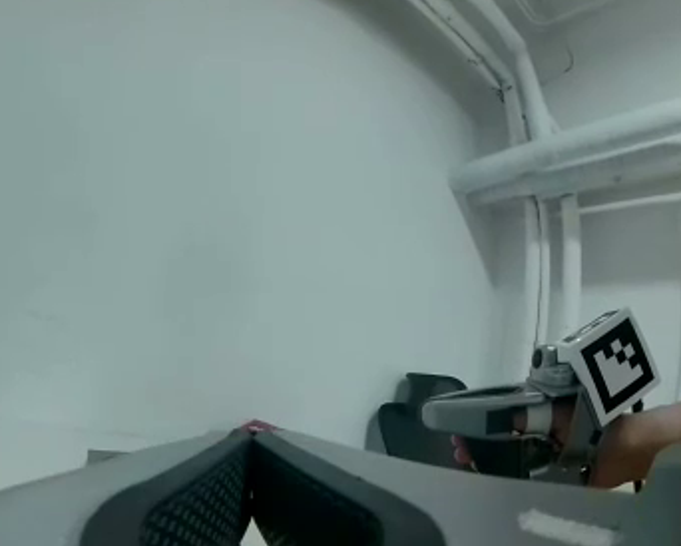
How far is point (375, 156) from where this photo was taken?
1.275 m

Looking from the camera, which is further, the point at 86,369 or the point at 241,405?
the point at 241,405

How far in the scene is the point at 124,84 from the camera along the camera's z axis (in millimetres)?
653

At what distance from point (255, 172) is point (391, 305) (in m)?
0.747

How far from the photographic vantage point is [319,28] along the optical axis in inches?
45.69

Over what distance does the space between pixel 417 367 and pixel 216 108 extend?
131.3 centimetres

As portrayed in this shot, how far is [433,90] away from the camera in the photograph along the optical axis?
1660 millimetres

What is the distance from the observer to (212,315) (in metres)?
0.795

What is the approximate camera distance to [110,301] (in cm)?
61.6

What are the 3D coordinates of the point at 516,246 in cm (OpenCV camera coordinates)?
(109.4, -16.8, 186.8)

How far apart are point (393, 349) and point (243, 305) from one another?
692 millimetres

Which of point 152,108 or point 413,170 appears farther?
point 413,170

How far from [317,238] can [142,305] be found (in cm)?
61.6

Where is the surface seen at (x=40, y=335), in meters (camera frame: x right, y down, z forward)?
(-0.726, 0.155, 0.490)

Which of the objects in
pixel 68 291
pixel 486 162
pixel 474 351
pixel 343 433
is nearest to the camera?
pixel 68 291

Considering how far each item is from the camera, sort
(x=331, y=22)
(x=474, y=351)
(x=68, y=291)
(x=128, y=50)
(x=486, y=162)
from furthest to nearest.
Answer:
(x=474, y=351)
(x=486, y=162)
(x=331, y=22)
(x=128, y=50)
(x=68, y=291)

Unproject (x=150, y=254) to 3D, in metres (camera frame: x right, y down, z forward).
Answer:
(-0.500, -0.057, 0.692)

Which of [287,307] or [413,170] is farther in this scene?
[413,170]

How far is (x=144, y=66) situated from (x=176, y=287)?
709mm

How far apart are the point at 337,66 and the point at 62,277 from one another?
1.316m

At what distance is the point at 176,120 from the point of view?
2.471 feet

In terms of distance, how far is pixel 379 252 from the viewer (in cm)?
124.2

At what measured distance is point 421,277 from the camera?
1410mm
